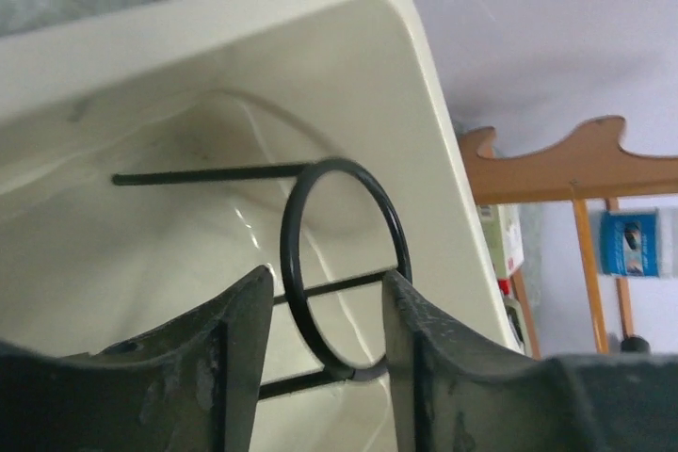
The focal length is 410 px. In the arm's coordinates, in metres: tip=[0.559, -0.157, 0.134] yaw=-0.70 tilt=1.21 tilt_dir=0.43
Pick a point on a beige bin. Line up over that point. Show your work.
Beige bin: pixel (43, 245)
Going straight down, the gripper lands at: (175, 274)
Error right in the image: about -0.063 m
Error up in the image: about 0.012 m
Image right, in the arm's axes = (cos(yaw), sin(yaw)) = (cos(-0.70), sin(-0.70)) = (0.765, -0.644)
Image up, in the arm's axes = (-sin(yaw), cos(yaw)) = (0.644, 0.765)
Move = error right * image right + error up * image up = -0.063 * (0.765, -0.644) + 0.012 * (0.644, 0.765) = (-0.040, 0.050) m
Goal = tip + move = (0.559, -0.157) + (-0.040, 0.050) = (0.519, -0.107) m
Length of the move = sqrt((-0.040)^2 + 0.050^2) = 0.064 m
Lined up before the move (within 0.02 m)? 0.064 >= 0.02, so no
